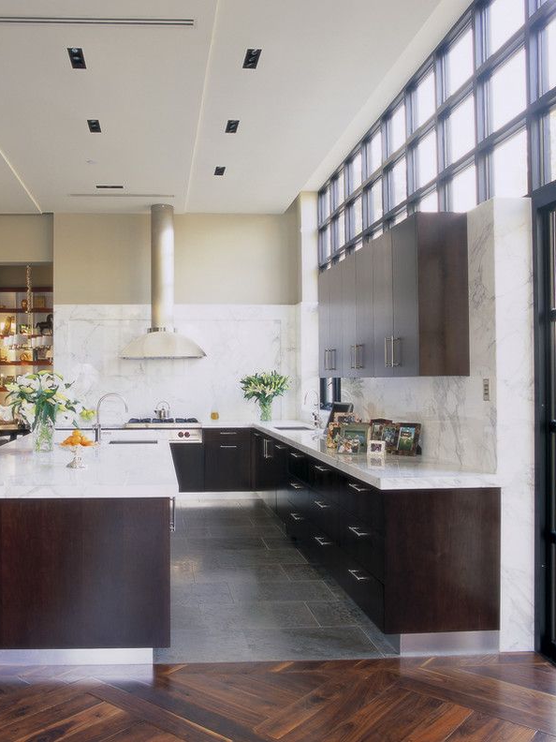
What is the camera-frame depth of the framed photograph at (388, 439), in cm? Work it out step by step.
Edges: (391, 421), (387, 452)
True span across the line of sight ~ 20.4 cm
Span in pixels = sqrt((391 - 387)**2 + (452 - 421)**2) = 31 px
Focal length ~ 600 px
Distance = focal length * true span / span in pixels = 600 * 20.4 / 31 = 394.8 cm
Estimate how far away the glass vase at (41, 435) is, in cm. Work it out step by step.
Edges: (42, 421), (42, 452)
True span across the line of sight ~ 20.4 cm
Span in pixels = 452 - 421 = 31 px
Distance = focal length * true span / span in pixels = 600 * 20.4 / 31 = 394.8 cm
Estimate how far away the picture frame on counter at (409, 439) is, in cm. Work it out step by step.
Edges: (408, 422), (408, 455)
True span across the line of sight ~ 20.7 cm
Span in pixels = 455 - 422 = 33 px
Distance = focal length * true span / span in pixels = 600 * 20.7 / 33 = 376.4 cm
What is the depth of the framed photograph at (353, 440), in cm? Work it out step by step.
Edges: (353, 422), (353, 453)
True span across the line of sight ~ 20.2 cm
Span in pixels = 453 - 422 = 31 px
Distance = focal length * true span / span in pixels = 600 * 20.2 / 31 = 391.0 cm
